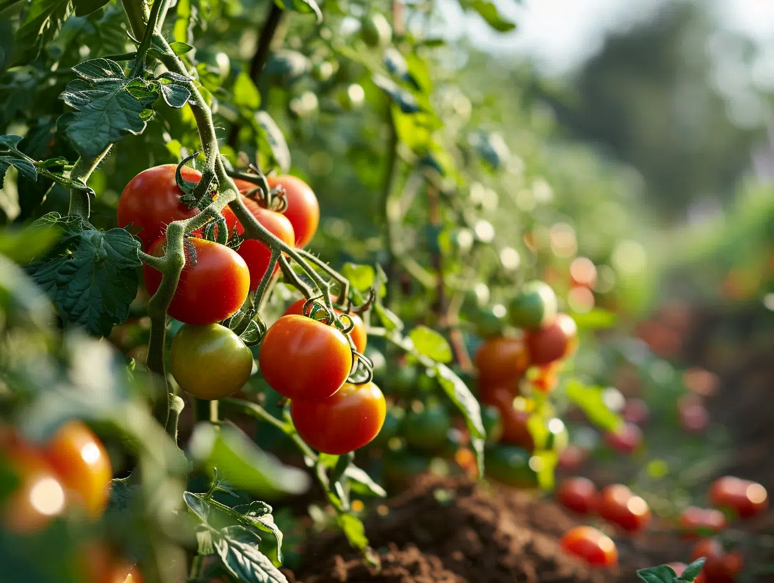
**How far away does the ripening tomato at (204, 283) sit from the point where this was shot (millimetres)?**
The distance from the camera to the ripening tomato at (204, 283) is 594 mm.

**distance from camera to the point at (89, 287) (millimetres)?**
Measured from the camera, the point at (89, 287) is 581 mm away.

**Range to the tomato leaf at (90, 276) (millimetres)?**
From the viewpoint of this photo, the tomato leaf at (90, 276) is 582 mm away.

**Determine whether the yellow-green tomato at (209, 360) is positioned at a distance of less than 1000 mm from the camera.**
yes

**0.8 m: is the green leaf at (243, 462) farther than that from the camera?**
no

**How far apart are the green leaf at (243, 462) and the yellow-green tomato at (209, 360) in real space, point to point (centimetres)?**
The 3D distance between the green leaf at (243, 462) and the yellow-green tomato at (209, 360) comes to 17.7 cm.

